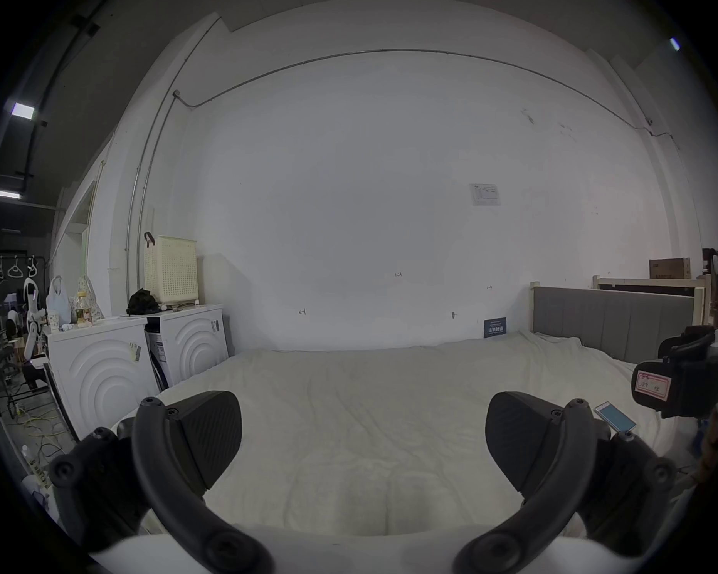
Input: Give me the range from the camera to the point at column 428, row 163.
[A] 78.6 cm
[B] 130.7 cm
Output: [B] 130.7 cm
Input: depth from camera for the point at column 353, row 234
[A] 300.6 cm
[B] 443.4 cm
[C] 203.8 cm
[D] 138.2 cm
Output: [D] 138.2 cm
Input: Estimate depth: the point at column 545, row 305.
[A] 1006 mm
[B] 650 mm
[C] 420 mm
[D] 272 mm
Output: [A] 1006 mm
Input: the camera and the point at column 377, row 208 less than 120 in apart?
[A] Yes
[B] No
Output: [A] Yes
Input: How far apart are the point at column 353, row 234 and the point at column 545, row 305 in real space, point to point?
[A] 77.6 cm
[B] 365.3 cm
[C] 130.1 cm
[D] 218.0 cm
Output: [C] 130.1 cm
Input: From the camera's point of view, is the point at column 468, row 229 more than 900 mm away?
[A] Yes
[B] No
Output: [A] Yes
